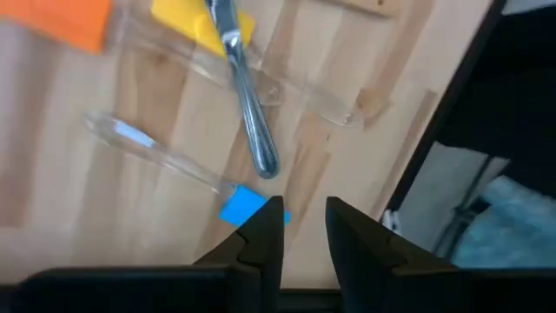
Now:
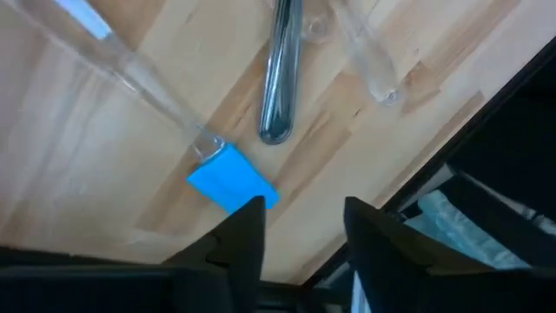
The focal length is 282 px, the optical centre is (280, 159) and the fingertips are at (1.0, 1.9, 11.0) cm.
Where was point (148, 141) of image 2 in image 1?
[189, 198]
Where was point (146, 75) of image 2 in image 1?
[178, 158]
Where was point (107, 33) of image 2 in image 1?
[152, 143]
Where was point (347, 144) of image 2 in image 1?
[330, 163]
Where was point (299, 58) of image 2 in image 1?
[267, 118]
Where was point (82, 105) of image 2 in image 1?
[147, 186]
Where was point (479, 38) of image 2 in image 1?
[407, 52]
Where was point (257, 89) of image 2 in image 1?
[247, 146]
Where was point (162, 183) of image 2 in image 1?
[204, 224]
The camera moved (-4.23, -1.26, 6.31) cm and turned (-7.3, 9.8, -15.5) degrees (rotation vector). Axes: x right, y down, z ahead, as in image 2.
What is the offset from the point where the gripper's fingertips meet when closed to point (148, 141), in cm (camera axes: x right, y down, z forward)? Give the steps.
Match in image 1: (189, 198)
Lens distortion: small, but the shift is too small to rely on once the turn is undone
Depth by eye ~ 13.8 cm
Right of the camera = (x - centre x) * depth / focal length = (148 - 280) * 13.8 / 282 = -6.5 cm
Down from the camera = (y - centre y) * depth / focal length = (141 - 159) * 13.8 / 282 = -0.9 cm
From the fingertips = (right, down, depth) - fingertips = (-6.5, -0.9, 13.8) - (1.0, 1.9, 11.0) = (-7.5, -2.8, 2.8) cm
Would the fingertips close on that exact spot? no
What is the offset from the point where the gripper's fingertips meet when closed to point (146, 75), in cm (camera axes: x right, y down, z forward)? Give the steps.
Match in image 1: (178, 158)
Lens distortion: small, but the shift is too small to rely on once the turn is undone
Depth by eye ~ 12.0 cm
Right of the camera = (x - centre x) * depth / focal length = (146 - 280) * 12.0 / 282 = -5.7 cm
Down from the camera = (y - centre y) * depth / focal length = (75 - 159) * 12.0 / 282 = -3.6 cm
From the fingertips = (right, down, depth) - fingertips = (-5.7, -3.6, 12.0) - (1.0, 1.9, 11.0) = (-6.7, -5.5, 1.0) cm
Would the fingertips close on that exact spot? no
